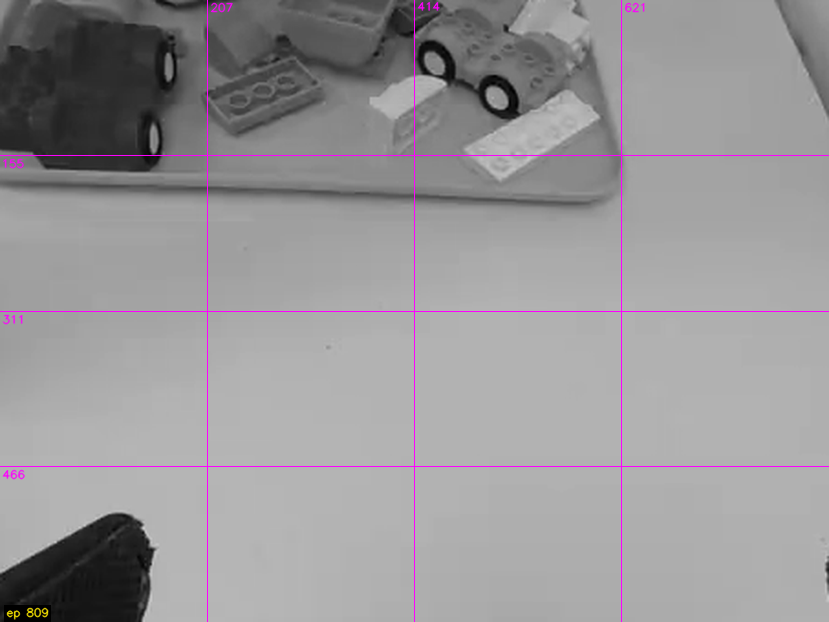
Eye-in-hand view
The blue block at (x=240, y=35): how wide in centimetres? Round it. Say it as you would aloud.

Four centimetres.

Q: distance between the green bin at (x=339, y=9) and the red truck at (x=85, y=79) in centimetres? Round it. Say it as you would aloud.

Sixteen centimetres.

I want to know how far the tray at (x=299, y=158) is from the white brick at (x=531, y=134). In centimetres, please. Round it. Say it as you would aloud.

Fourteen centimetres.

